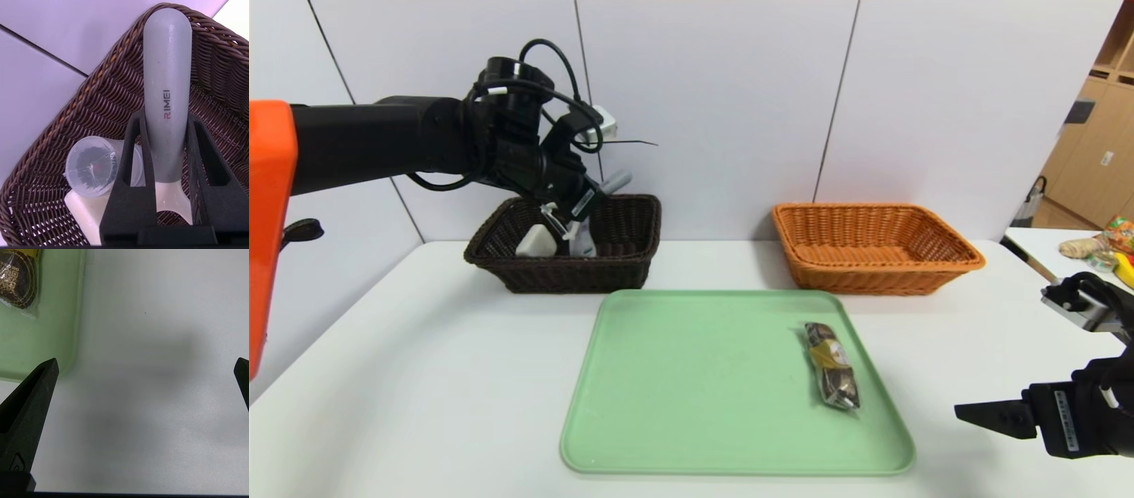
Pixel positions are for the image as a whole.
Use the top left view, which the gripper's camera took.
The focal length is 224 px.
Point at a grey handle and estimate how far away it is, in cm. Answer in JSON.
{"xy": [166, 86], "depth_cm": 11.0}
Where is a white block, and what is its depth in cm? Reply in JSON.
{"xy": [84, 211], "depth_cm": 24.3}
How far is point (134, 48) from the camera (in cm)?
22.3
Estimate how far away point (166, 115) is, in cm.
11.5
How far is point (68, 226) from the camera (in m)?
0.284
